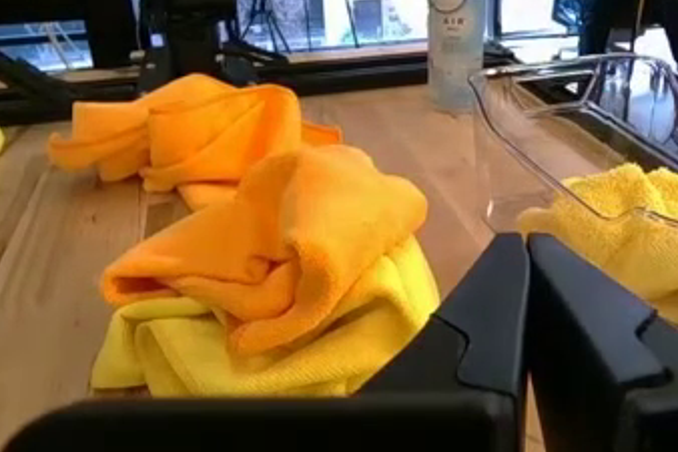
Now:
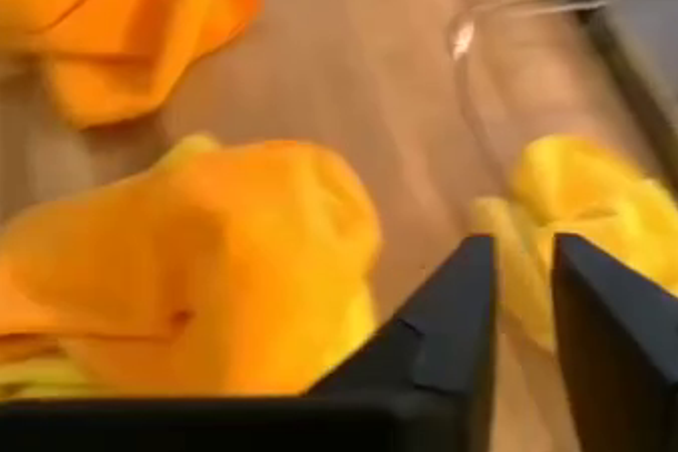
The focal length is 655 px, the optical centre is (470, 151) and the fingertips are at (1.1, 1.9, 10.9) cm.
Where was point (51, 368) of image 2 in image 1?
[169, 304]
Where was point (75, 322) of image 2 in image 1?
[190, 268]
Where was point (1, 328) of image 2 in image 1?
[138, 270]
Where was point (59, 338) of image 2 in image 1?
[177, 283]
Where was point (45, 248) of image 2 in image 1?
[174, 235]
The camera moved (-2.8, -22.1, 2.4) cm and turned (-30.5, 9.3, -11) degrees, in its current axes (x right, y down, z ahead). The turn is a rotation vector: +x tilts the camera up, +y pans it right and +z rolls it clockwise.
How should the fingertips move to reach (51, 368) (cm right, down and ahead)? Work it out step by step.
Same point in image 1: (169, 304)
Lens distortion: small
With the camera's turn undone = (169, 304) rotated by (30.5, -9.3, 11) degrees = (18, -138)
Disparity in y = -138 − 368 = -506 px
Pixels from centre = -138 − 151 = -289 px
Depth = (focal length × move down − pixels from centre × move ahead) / disparity = (655 × (-22.1) − (-289) × 2.4) / (-506) = (-14475.5 − (-693.6)) / (-506) = -13781.9 / (-506) = 27.2 cm
Right of the camera ≈ -17.6 cm
Down from the camera ≈ 9.2 cm
Offset = (right, down, depth) − fingertips = (-17.6, 9.2, 27.2) − (1.1, 1.9, 10.9) = (-18.7, 7.3, 16.3) cm
Would the fingertips close on that exact spot? no
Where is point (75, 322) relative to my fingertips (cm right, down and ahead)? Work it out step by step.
Same point in image 1: (190, 268)
Lens distortion: small
With the camera's turn undone = (190, 268) rotated by (30.5, -9.3, 11) degrees = (40, -177)
Disparity in y = -177 − 322 = -499 px
Pixels from centre = -177 − 151 = -328 px
Depth = (focal length × move down − pixels from centre × move ahead) / disparity = (655 × (-22.1) − (-328) × 2.4) / (-499) = (-14475.5 − (-787.2)) / (-499) = -13688.3 / (-499) = 27.4 cm
Right of the camera ≈ -16.7 cm
Down from the camera ≈ 7.3 cm
Offset = (right, down, depth) − fingertips = (-16.7, 7.3, 27.4) − (1.1, 1.9, 10.9) = (-17.8, 5.4, 16.5) cm
Would the fingertips close on that exact spot? no
